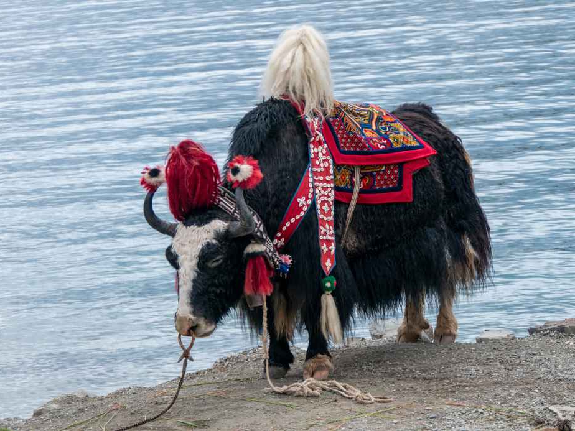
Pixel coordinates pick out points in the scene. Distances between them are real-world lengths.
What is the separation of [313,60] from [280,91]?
0.24m

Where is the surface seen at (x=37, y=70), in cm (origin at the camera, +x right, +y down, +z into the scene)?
(-455, -263, 3912)

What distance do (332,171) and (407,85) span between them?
1965 centimetres

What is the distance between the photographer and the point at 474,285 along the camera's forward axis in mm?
11283

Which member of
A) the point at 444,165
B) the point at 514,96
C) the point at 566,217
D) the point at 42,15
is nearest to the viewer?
the point at 444,165

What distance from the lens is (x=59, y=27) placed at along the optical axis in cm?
5204

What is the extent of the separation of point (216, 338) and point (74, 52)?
94.8 ft

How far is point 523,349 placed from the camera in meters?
10.5

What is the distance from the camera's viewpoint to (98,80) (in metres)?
35.4

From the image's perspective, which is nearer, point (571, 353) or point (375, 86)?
point (571, 353)

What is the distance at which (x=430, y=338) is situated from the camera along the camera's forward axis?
11.6 metres

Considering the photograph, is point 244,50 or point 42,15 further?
point 42,15

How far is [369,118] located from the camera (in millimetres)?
10193

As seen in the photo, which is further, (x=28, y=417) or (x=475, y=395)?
(x=28, y=417)

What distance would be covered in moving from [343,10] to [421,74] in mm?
19007

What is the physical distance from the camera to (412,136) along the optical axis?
10.4m

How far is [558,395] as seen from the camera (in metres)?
8.67

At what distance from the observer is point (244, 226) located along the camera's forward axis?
28.3 feet

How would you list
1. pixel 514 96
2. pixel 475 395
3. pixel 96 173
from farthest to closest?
pixel 514 96 → pixel 96 173 → pixel 475 395

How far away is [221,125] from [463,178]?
15.2 metres

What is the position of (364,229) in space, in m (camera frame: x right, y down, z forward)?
(0.36, 0.06, 9.97)

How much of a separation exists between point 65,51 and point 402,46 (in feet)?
30.1

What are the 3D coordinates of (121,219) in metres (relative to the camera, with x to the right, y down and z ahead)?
(-1.52, 0.04, 19.71)
